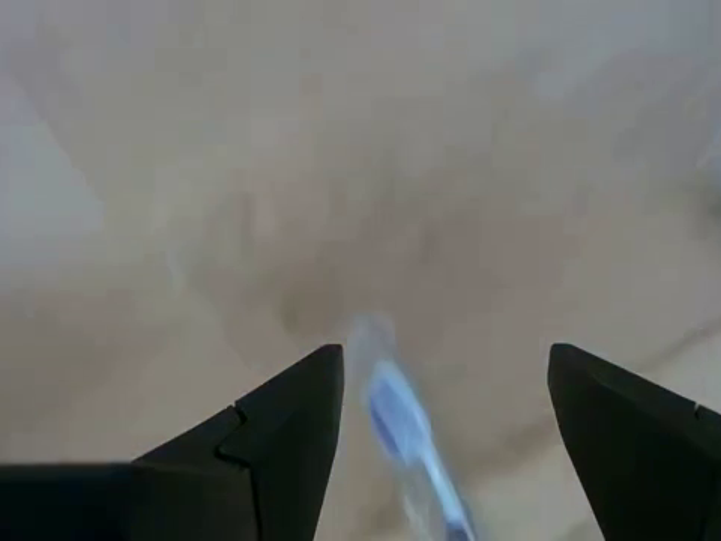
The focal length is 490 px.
Camera-to-spot at pixel column 349, row 126 range? 0.152 m
Camera-to-spot at pixel column 329, row 175 range? 0.155 m
Camera-to-spot at pixel column 3, row 248 range? 0.165 m
Camera-to-spot at pixel column 583, row 36 range? 0.143 m
Camera-to-spot at pixel column 570, row 176 range? 0.151 m
Camera-to-spot at pixel column 289, row 203 range? 0.158 m
